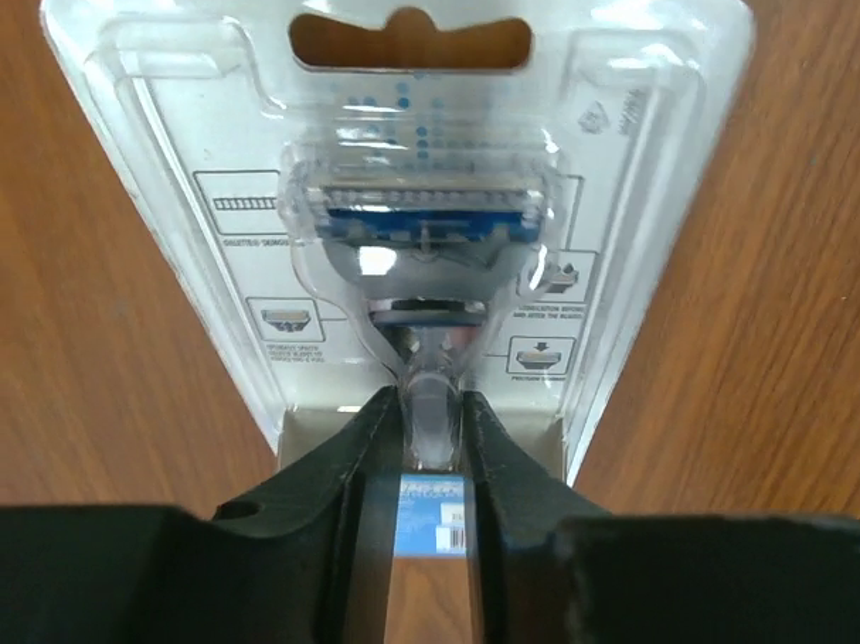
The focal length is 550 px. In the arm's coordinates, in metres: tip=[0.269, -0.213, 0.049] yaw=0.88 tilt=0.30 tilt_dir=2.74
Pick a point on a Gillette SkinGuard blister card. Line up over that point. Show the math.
Gillette SkinGuard blister card: pixel (370, 225)
Going straight down, the gripper lands at: (432, 397)
Gap right in the image ≈ -0.013 m
Gap up in the image ≈ 0.050 m
Image right, in the arm's axes = (cos(yaw), sin(yaw)) = (cos(0.88), sin(0.88)) = (0.637, 0.771)
Image up, in the arm's axes = (-sin(yaw), cos(yaw)) = (-0.771, 0.637)
Move = gap right × image right + gap up × image up = -0.013 × (0.637, 0.771) + 0.050 × (-0.771, 0.637) = (-0.047, 0.022) m
Target = tip + move = (0.269, -0.213) + (-0.047, 0.022) = (0.222, -0.191) m
Length of the move = √((-0.047)² + 0.022²) = 0.052 m
Lined up already (within 0.02 m)? 0.052 ≥ 0.02, so no
